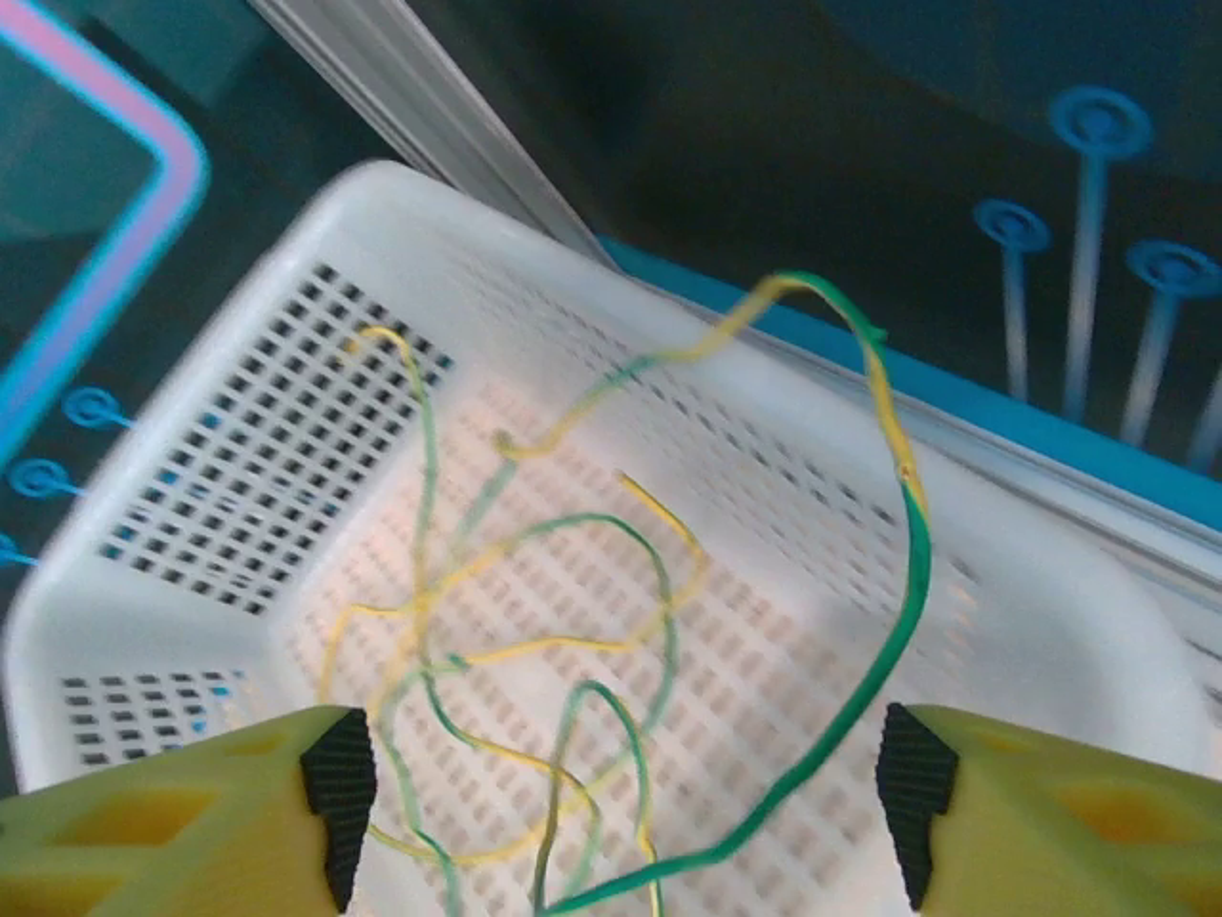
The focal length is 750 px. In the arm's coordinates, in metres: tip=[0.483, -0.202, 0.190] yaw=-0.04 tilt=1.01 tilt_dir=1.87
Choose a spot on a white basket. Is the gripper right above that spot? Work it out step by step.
White basket: pixel (252, 511)
Going straight down, the gripper lands at: (883, 801)
Gap right in the picture ≈ -0.257 m
Gap up in the picture ≈ 0.129 m
Picture right, in the arm's axes = (cos(yaw), sin(yaw)) = (cos(-0.04), sin(-0.04)) = (0.999, -0.040)
Picture up, in the arm's axes = (-sin(yaw), cos(yaw)) = (0.040, 0.999)
Move = gap right × picture right + gap up × picture up = -0.257 × (0.999, -0.040) + 0.129 × (0.040, 0.999) = (-0.252, 0.139) m
Goal = tip + move = (0.483, -0.202) + (-0.252, 0.139) = (0.231, -0.063) m
Distance to move = √((-0.252)² + 0.139²) = 0.288 m
Lined up (within 0.02 m)? 0.288 ≥ 0.02, so no
